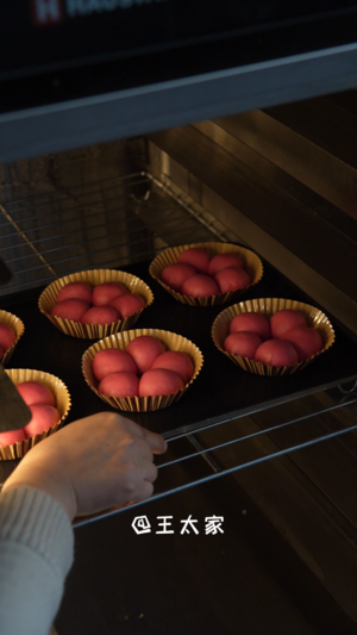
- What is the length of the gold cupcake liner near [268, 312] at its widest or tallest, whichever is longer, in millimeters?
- ~108 millimeters
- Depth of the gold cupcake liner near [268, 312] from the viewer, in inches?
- ~38.9 inches
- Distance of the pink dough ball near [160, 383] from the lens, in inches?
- ~34.4 inches
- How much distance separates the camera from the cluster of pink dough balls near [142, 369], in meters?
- ~0.931 meters
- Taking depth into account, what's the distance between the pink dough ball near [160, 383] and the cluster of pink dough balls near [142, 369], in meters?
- ~0.059 meters
